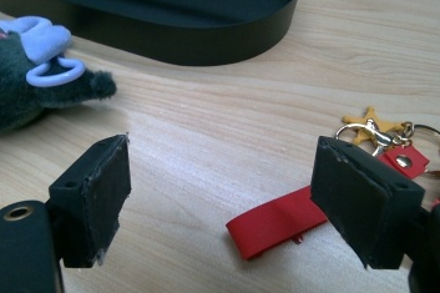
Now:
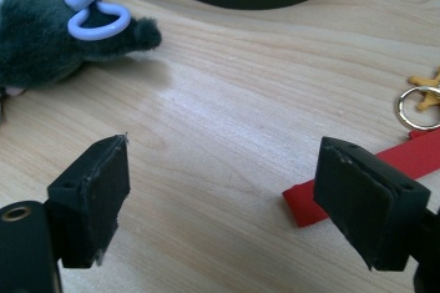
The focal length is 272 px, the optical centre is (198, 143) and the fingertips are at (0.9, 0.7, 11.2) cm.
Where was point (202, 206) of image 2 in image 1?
[148, 243]
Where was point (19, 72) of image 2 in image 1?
out of view
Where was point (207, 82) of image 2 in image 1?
[160, 127]
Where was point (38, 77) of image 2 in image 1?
out of view
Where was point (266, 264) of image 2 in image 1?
out of view
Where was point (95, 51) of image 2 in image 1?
[51, 98]
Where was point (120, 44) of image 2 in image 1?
[76, 92]
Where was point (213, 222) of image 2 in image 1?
[158, 259]
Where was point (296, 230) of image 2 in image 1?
[241, 264]
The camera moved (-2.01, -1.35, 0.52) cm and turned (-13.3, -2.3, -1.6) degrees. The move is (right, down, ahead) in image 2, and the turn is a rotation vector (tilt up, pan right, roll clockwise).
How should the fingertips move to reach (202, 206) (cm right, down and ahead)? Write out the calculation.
In image 1: (148, 243)
Lens distortion: small
With the camera's turn undone = (148, 243) rotated by (13.3, 2.3, 1.6) degrees = (160, 174)
Disparity in x = 160 - 202 = -42 px
Pixels from centre = 160 - 198 = -38 px
Depth = (focal length × move right - pixels from centre × move ahead) / disparity = (272 × (-2.01) - (-38) × 0.52) / (-42) = (-546.72 - (-19.76)) / (-42) = -526.96 / (-42) = 12.5 cm
Right of the camera = (x - centre x) × depth / focal length = (202 - 198) × 12.5 / 272 = 0.2 cm
Down from the camera = (y - centre y) × depth / focal length = (206 - 143) × 12.5 / 272 = 2.9 cm
Offset = (right, down, depth) - fingertips = (0.2, 2.9, 12.5) - (0.9, 0.7, 11.2) = (-0.7, 2.2, 1.3) cm
If I closed now, would that point be between the fingertips? no
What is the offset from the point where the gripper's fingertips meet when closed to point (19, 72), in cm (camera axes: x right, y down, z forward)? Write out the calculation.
In image 1: out of view, so can't triangulate
Estimated depth ≈ 12.0 cm
Right of the camera = (x - centre x) × depth / focal length = (19 - 198) × 12.0 / 272 = -7.9 cm
Down from the camera = (y - centre y) × depth / focal length = (72 - 143) × 12.0 / 272 = -3.1 cm
Offset = (right, down, depth) - fingertips = (-7.9, -3.1, 12.0) - (0.9, 0.7, 11.2) = (-8.8, -3.8, 0.8) cm
If I closed now, would that point be between the fingertips? no
